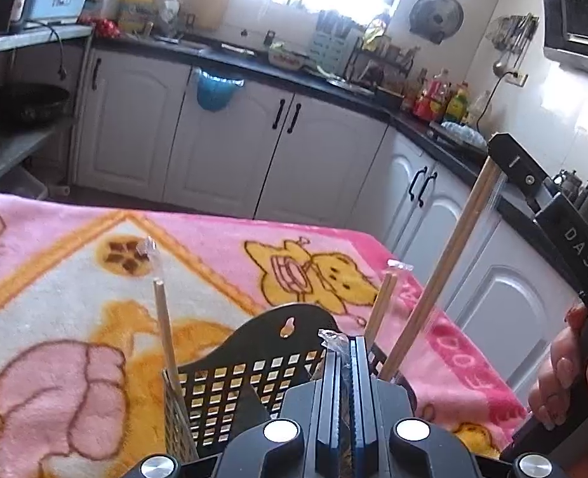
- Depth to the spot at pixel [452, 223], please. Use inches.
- 41.0in
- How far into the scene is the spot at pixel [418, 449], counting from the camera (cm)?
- 6.8cm
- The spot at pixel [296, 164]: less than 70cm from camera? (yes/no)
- no
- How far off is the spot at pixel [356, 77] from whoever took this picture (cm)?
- 184.2cm
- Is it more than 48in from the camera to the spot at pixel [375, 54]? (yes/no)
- yes
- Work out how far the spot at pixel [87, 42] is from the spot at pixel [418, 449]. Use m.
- 1.568m
